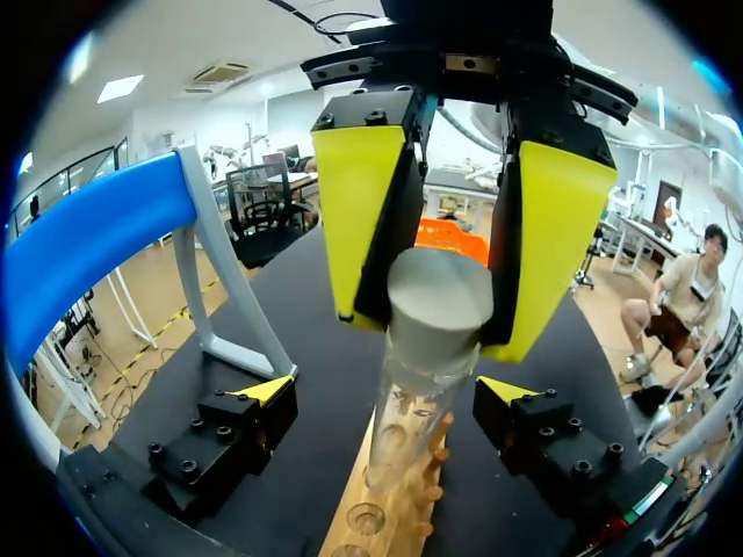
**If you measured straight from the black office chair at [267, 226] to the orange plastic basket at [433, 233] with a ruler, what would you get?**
Just about 144.3 cm.

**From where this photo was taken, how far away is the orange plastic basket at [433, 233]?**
Around 51.4 cm.

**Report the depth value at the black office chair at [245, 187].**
The camera is 132.5 cm from the black office chair at [245, 187].

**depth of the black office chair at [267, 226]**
That's 157.2 cm.

